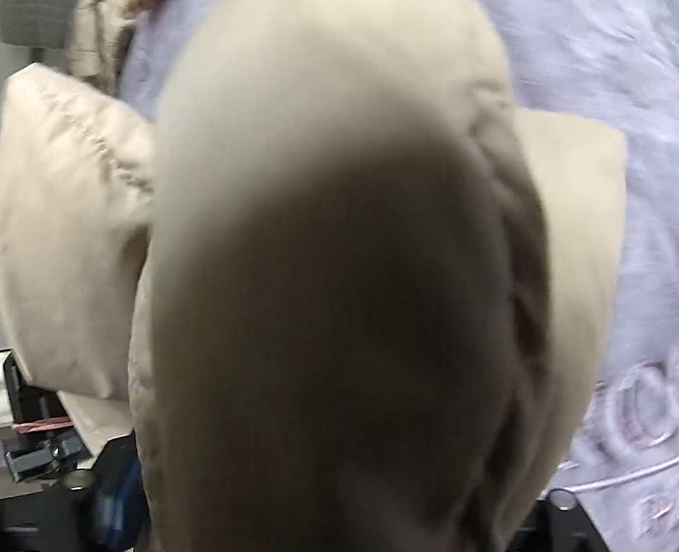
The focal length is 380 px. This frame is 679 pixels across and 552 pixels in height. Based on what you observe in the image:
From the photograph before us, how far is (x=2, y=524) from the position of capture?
0.050m

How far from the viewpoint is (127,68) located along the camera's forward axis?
616 mm

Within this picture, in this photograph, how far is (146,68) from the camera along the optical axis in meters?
0.465

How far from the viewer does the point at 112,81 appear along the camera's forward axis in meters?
0.653

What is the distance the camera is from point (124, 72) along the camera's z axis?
25.23 inches

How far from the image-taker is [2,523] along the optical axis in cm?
5.0

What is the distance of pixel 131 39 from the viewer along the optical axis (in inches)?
23.36

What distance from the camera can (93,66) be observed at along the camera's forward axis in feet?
1.929
